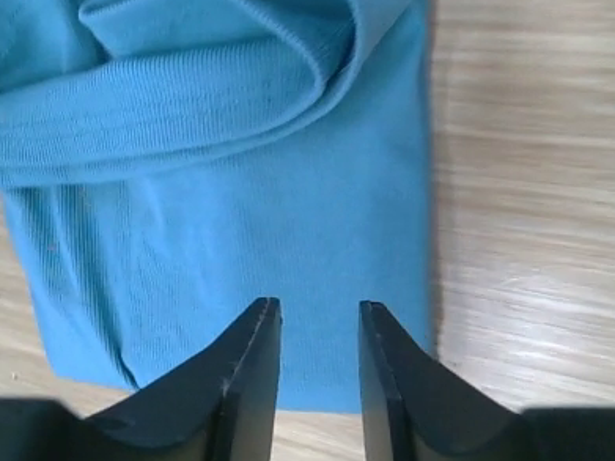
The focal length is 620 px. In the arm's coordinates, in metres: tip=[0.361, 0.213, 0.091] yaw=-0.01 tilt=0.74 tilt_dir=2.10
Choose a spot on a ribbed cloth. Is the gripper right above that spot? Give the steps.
Ribbed cloth: pixel (178, 73)
Where the gripper would land: (406, 243)
Offset right in the picture ≈ -0.069 m
Offset up in the picture ≈ 0.056 m
Picture right, in the arm's axes = (cos(yaw), sin(yaw)) = (cos(-0.01), sin(-0.01)) = (1.000, -0.010)
Picture up, in the arm's axes = (-sin(yaw), cos(yaw)) = (0.010, 1.000)
Move = offset right × picture right + offset up × picture up = -0.069 × (1.000, -0.010) + 0.056 × (0.010, 1.000) = (-0.068, 0.057) m
Goal = tip + move = (0.361, 0.213) + (-0.068, 0.057) = (0.293, 0.270) m
Length of the move = √((-0.068)² + 0.057²) = 0.089 m
Lined up (within 0.02 m)? 0.089 ≥ 0.02, so no
